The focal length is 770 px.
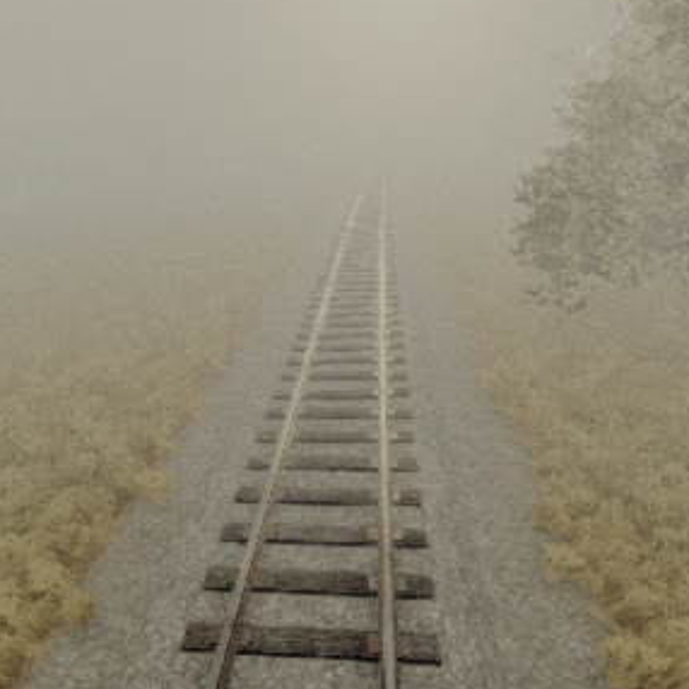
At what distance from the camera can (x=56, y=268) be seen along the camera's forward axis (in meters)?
31.3

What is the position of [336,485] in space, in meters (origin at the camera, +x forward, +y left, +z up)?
(10.79, 0.15, -2.01)

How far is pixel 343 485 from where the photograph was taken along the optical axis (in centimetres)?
1079

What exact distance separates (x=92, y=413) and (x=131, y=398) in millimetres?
856

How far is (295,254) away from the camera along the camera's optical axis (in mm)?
33345

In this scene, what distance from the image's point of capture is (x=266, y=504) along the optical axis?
9.70 m

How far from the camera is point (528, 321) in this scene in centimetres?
2005

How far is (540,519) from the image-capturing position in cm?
1015

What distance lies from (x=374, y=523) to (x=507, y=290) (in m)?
15.4

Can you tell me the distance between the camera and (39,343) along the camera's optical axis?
2026 centimetres

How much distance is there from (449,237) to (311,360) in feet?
66.7

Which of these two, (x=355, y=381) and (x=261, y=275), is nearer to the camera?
(x=355, y=381)

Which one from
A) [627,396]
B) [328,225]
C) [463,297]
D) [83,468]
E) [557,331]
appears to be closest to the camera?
[83,468]

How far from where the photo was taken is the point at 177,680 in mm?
6694

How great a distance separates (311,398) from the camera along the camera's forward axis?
14.3 m

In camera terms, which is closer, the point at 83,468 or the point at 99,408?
the point at 83,468

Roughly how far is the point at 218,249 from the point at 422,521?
25.8 metres

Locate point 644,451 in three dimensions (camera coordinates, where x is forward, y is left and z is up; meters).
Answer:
(13.41, -4.79, -1.85)

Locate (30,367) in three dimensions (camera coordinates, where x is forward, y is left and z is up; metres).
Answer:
(18.16, 7.78, -0.56)

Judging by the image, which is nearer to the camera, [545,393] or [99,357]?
[545,393]

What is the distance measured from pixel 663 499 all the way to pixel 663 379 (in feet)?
19.2

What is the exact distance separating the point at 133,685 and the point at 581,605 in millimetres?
4823

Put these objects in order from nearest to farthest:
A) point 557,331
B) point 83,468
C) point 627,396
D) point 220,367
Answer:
point 83,468 < point 627,396 < point 220,367 < point 557,331
